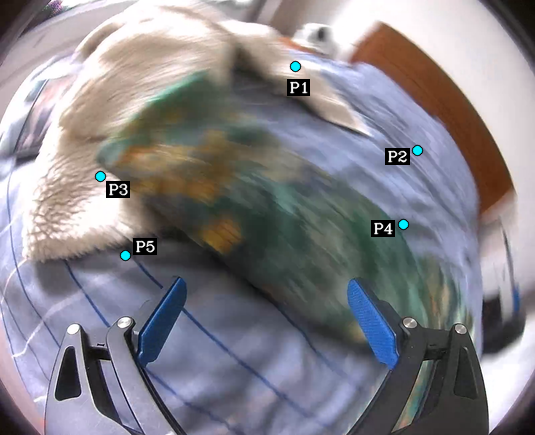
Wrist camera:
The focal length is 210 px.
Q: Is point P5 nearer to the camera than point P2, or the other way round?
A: point P5
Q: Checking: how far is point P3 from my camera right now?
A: 11.1 centimeters
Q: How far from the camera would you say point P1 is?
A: 27.0 centimeters
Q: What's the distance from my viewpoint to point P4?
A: 29.8 centimeters
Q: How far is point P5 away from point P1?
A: 35.5 centimeters
